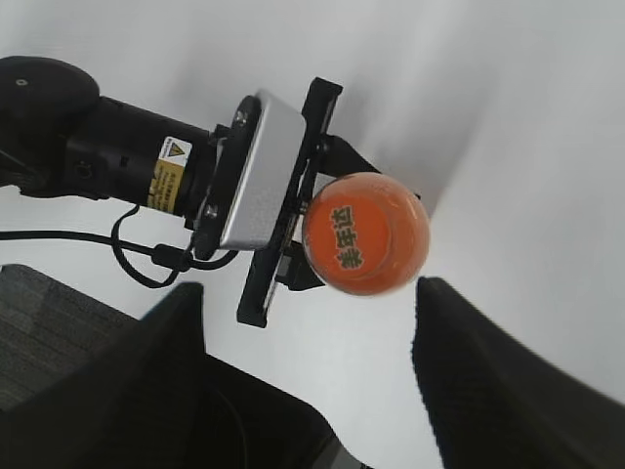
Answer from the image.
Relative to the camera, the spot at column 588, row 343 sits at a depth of 37.2 cm.
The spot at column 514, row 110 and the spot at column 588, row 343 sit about 19.0 cm from each other.
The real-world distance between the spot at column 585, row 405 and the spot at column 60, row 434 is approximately 7.2 cm.
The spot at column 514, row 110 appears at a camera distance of 38.8 cm.
